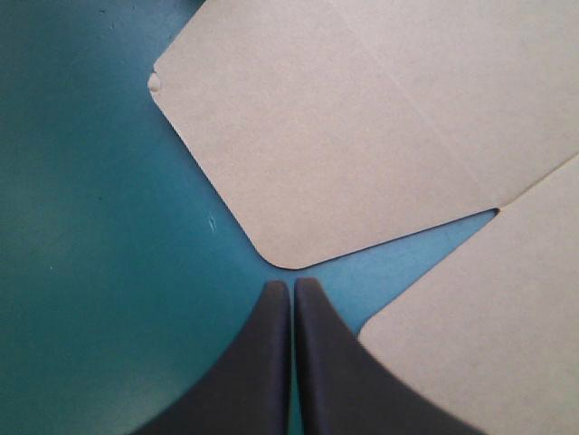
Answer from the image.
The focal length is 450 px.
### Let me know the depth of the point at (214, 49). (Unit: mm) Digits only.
232

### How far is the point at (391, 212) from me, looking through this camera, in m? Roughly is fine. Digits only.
0.20

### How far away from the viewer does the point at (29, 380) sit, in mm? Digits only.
198

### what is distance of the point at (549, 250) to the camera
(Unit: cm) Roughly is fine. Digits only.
19

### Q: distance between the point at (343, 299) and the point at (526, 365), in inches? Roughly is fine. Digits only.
3

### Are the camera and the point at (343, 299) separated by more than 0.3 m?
No

